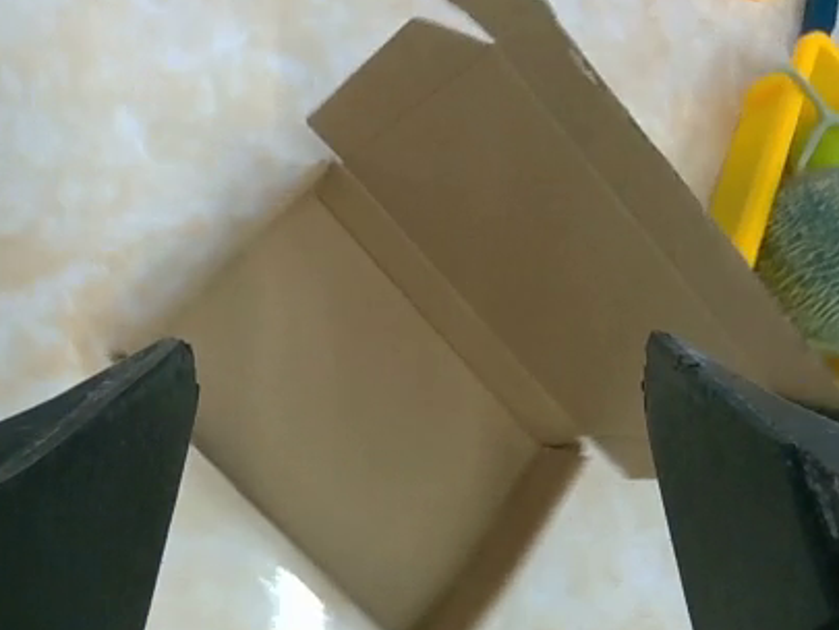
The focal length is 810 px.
What forward distance along the gripper's axis separates the fingertips from the box seen at (415, 345)? No need to be exact. Reply in plain English. Along where the gripper points, the separation between its tips and the box seen at (415, 345) is 0.16 meters.
